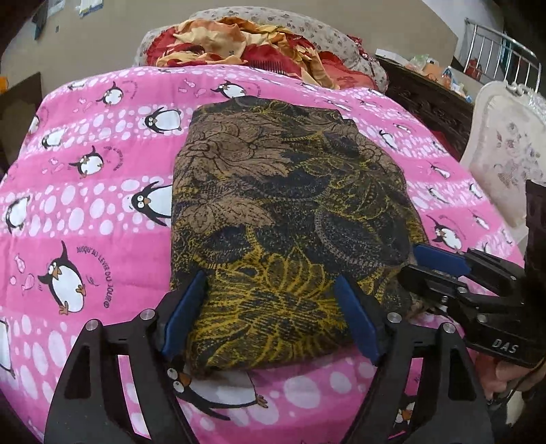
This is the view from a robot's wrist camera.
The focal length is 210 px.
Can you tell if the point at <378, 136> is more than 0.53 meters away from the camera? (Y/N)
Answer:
N
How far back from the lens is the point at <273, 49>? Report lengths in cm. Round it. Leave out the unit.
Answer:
57
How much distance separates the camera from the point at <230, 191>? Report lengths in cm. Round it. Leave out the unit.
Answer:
13
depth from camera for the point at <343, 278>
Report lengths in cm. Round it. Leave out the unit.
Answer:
10
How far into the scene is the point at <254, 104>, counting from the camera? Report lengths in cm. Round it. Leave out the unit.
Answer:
22
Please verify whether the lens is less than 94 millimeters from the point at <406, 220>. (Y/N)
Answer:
N
